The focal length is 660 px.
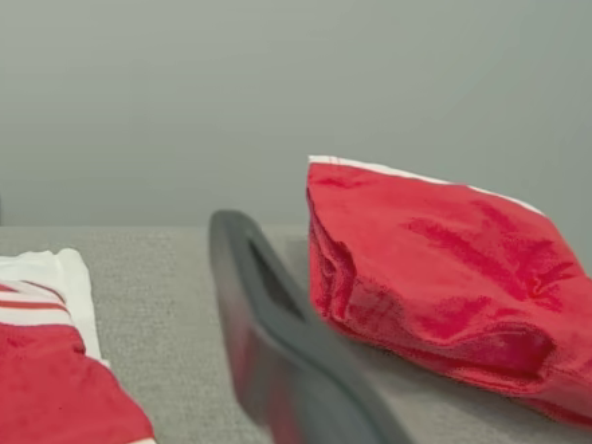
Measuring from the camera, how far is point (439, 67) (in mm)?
799

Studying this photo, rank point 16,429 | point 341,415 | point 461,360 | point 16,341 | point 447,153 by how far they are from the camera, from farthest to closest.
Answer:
point 447,153 → point 461,360 → point 16,341 → point 16,429 → point 341,415

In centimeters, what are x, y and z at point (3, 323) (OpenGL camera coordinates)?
(-11.2, -4.1, -24.0)

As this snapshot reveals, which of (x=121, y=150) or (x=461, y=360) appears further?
(x=121, y=150)

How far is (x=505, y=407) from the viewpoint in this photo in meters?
0.320

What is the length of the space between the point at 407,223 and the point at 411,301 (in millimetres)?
76

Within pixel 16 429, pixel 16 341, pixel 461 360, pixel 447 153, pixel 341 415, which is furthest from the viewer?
pixel 447 153

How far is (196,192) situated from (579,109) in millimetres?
451

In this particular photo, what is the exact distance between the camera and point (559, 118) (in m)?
0.877

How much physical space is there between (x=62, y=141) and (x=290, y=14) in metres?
0.282

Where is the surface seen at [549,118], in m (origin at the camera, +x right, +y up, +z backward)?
(0.282, 0.122, -0.873)

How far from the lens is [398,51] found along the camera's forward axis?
2.545 ft

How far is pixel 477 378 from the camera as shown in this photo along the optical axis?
30.7 centimetres

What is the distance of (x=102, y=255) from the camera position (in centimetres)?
38.2

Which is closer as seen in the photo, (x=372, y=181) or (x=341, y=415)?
(x=341, y=415)

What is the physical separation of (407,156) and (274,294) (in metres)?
0.758

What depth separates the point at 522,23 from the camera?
2.647ft

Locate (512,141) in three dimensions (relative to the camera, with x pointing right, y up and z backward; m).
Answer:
(0.242, 0.096, -0.871)

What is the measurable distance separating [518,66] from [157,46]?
40.7 cm

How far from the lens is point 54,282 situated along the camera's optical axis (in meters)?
0.332

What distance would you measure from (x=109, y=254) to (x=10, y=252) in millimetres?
60

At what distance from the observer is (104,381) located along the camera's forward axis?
0.242 meters

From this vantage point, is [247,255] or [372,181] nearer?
[247,255]
